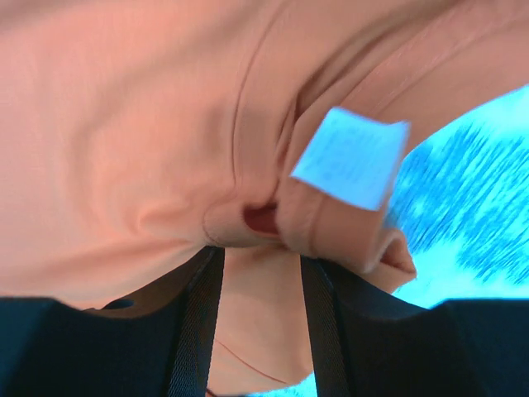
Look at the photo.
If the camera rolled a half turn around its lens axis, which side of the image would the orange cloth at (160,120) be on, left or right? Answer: right
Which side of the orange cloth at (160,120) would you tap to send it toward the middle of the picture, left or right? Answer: left
